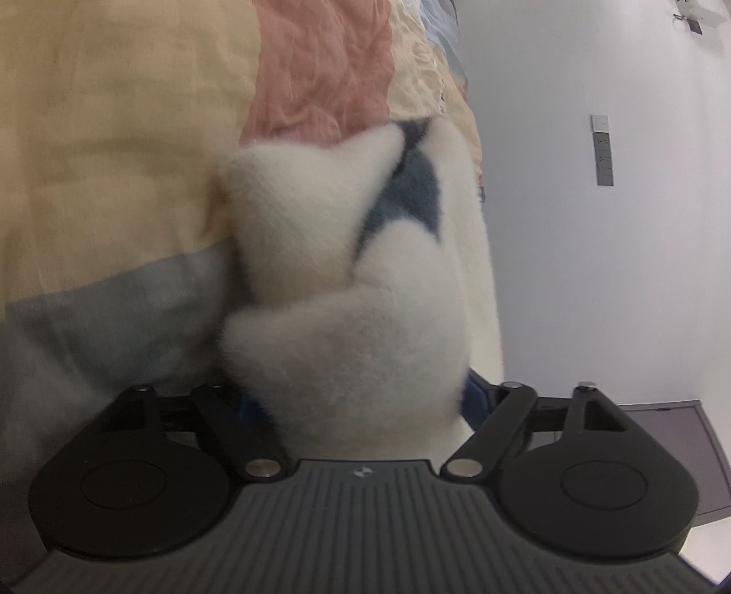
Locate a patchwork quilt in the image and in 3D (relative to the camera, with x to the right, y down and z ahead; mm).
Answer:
[115,137], at (-72, -43, 73)

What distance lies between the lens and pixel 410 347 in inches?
3.90

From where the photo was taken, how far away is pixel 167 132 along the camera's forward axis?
0.295ft

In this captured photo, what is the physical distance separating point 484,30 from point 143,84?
187.9 cm

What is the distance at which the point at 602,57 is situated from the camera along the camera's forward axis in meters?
1.11

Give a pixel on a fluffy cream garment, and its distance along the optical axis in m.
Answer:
[366, 328], 0.095 m

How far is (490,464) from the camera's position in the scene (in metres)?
0.06

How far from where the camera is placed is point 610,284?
4.893ft

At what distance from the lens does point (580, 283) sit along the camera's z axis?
156.2cm

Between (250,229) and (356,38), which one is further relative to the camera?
(356,38)

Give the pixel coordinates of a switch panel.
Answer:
(603, 150)

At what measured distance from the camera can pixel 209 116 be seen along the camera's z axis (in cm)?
10.4

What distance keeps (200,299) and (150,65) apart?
0.271ft

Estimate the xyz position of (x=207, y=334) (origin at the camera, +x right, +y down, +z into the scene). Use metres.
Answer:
(-0.058, 0.018, 0.117)

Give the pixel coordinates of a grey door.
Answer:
(676,447)

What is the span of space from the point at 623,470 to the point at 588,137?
1.81 m

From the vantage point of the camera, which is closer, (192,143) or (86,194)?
(86,194)

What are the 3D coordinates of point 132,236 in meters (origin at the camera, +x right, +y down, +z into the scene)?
(-0.069, -0.015, 0.085)

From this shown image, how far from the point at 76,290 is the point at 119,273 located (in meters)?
0.02

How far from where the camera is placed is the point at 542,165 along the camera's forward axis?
146.6cm

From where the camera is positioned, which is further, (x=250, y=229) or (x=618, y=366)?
(x=618, y=366)
